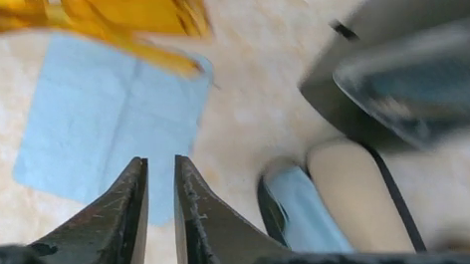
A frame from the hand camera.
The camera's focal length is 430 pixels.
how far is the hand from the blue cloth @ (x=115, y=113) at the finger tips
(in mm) 202 millimetres
